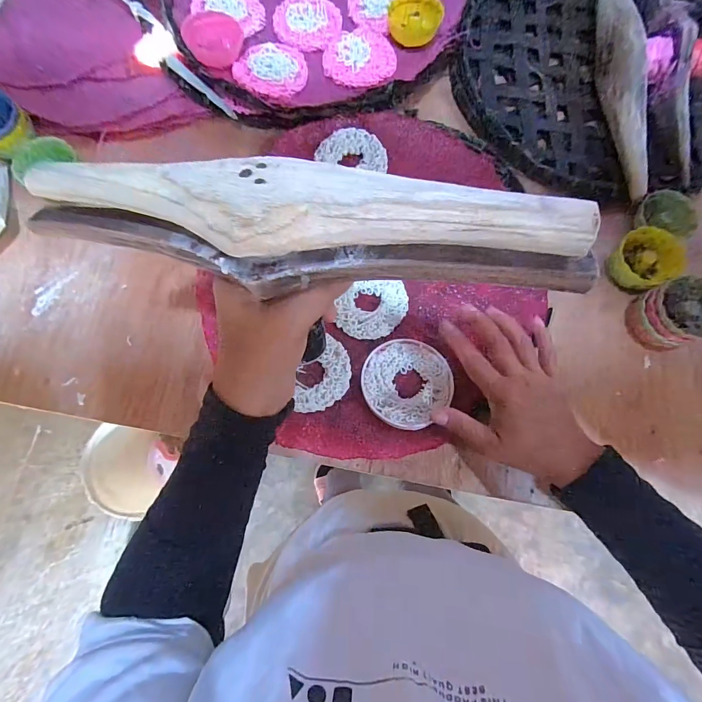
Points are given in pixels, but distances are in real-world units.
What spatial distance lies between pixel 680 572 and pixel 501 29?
23.50 inches

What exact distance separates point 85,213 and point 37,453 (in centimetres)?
77.7

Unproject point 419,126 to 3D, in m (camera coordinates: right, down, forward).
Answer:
(0.078, -0.254, 0.421)

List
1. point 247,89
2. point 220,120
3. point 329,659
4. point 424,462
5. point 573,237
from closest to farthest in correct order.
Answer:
point 573,237
point 329,659
point 424,462
point 247,89
point 220,120

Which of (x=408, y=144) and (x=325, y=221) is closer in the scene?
(x=325, y=221)

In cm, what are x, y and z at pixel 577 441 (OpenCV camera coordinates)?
(18.0, 7.3, 29.7)

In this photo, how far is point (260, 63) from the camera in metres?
0.407

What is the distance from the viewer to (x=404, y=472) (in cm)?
35.8

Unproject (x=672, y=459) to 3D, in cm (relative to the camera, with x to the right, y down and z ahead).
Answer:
(31.5, 10.7, 36.5)

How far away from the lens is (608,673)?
0.192 m

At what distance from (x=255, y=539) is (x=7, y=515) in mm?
609

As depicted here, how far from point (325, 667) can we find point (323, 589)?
0.050 meters

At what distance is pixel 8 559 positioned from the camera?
29.15 inches

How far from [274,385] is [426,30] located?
447mm

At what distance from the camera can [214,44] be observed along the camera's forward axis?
0.409 meters

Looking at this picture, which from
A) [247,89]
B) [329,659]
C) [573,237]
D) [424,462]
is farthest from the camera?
[247,89]

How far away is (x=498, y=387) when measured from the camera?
1.024 ft

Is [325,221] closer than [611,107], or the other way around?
[325,221]

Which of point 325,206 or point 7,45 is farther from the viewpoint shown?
point 7,45

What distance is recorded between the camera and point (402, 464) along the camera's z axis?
359 millimetres

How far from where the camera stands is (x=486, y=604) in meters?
0.239

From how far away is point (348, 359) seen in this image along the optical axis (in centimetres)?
36.8

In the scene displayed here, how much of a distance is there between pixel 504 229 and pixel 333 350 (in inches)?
9.44
